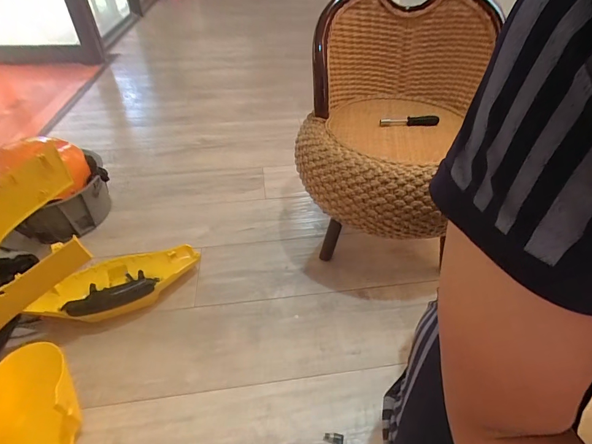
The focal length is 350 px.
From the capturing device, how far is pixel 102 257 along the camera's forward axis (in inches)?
38.06

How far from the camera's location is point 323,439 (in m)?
0.619

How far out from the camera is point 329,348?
2.467 ft

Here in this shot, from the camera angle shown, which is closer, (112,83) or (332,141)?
(332,141)

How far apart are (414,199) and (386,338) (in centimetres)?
32.0

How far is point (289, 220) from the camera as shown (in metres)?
1.086

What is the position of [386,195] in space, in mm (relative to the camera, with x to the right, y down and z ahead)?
(178, -52, 682)

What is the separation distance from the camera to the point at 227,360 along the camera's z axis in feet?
2.397

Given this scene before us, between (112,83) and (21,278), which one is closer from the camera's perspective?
(21,278)

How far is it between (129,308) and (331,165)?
0.539 metres

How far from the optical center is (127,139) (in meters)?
1.553

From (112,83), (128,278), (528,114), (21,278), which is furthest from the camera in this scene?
(112,83)

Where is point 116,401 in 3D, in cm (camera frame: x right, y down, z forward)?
(-33.5, 33.7, 67.7)

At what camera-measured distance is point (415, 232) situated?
0.739 meters

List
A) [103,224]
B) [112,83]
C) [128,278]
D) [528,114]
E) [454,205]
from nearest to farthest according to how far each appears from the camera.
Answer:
[528,114], [454,205], [128,278], [103,224], [112,83]

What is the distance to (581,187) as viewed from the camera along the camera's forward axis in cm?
14.1

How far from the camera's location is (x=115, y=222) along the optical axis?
3.526 ft

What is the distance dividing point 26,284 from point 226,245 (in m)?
0.461

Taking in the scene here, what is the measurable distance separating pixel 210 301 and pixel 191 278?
8.8 cm

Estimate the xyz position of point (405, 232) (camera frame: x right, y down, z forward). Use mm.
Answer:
(232, 22, 735)

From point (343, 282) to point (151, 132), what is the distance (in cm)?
107.6

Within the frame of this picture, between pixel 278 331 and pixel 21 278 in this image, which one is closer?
pixel 21 278

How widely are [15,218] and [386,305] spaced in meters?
0.886
